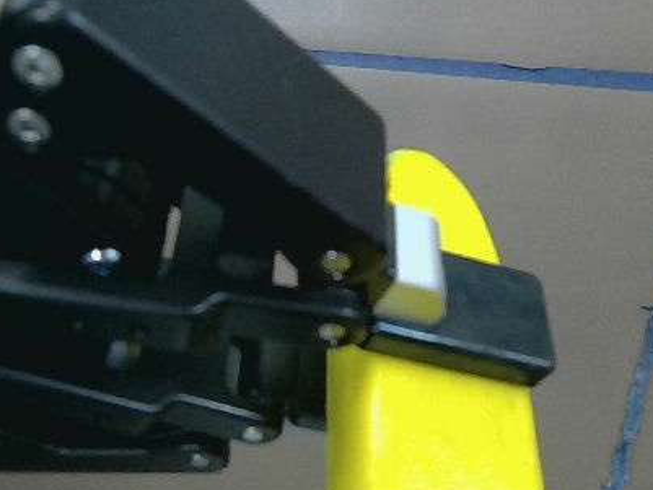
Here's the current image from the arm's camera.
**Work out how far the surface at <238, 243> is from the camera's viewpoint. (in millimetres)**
In this image, the depth of the surface at <238, 243> is roughly 119 millimetres.

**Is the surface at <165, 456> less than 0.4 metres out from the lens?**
Yep.

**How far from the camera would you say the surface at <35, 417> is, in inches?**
The surface at <35, 417> appears at a camera distance of 5.9 inches.

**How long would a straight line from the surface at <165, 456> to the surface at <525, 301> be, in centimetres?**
A string stretched from the surface at <165, 456> to the surface at <525, 301> would measure 7.8 centimetres.

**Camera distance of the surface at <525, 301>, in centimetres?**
The z-distance from the camera to the surface at <525, 301> is 13.9 centimetres.

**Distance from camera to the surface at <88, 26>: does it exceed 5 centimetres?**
Yep.

